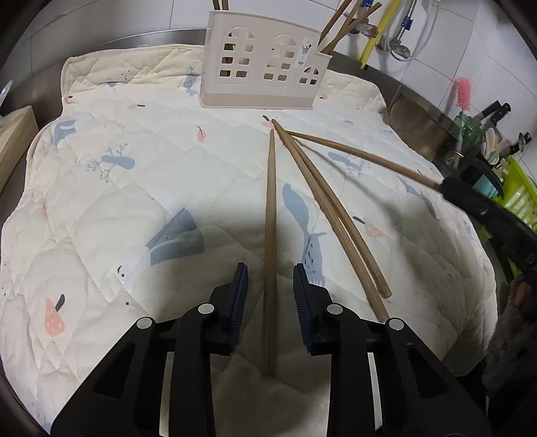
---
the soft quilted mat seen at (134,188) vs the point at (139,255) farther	soft quilted mat seen at (134,188)
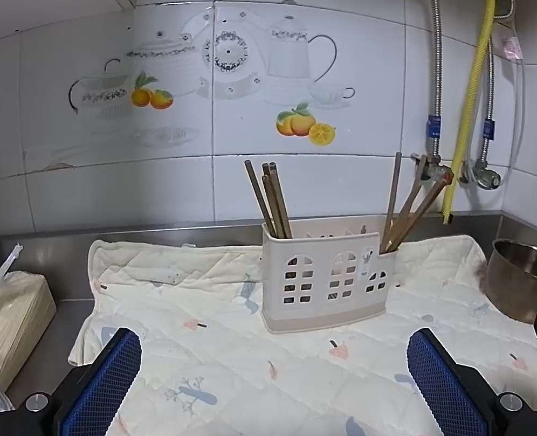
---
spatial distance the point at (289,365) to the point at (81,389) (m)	0.346
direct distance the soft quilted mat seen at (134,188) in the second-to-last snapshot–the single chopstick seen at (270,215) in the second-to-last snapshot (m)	0.117
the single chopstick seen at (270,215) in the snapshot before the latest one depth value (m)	0.159
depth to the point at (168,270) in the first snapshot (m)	0.115
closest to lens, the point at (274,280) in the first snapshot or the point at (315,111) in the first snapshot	point at (274,280) in the first snapshot
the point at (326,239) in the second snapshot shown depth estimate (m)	0.406
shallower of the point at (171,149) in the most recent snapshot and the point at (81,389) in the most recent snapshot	point at (81,389) in the most recent snapshot
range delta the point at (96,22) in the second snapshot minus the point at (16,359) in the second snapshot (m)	0.082
